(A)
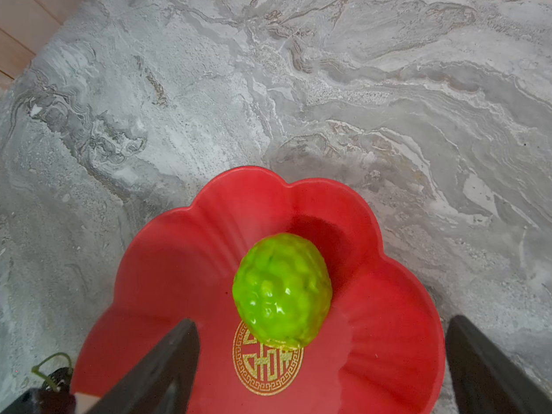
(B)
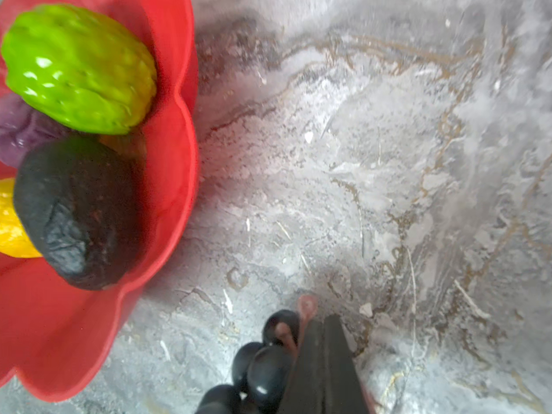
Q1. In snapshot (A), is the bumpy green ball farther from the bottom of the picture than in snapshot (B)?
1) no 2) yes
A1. 1

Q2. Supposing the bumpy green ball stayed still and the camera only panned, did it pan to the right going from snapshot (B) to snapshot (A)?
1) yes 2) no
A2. 2

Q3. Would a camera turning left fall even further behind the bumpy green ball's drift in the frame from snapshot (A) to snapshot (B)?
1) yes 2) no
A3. 2

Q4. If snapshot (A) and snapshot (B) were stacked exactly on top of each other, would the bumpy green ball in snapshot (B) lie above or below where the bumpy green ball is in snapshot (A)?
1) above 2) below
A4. 1

